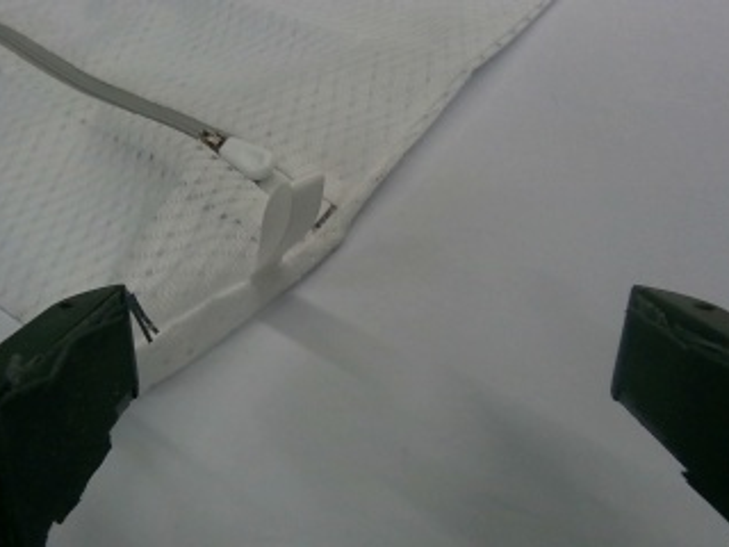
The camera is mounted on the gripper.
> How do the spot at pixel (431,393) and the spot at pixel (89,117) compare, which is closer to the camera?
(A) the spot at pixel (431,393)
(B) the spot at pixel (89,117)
(A) the spot at pixel (431,393)
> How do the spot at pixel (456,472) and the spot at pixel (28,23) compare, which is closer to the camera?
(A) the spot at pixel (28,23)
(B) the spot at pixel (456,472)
(B) the spot at pixel (456,472)
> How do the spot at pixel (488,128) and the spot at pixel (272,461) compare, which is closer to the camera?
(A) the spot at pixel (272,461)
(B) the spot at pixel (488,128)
(A) the spot at pixel (272,461)
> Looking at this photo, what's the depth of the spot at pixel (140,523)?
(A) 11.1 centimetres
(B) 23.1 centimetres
(A) 11.1 centimetres
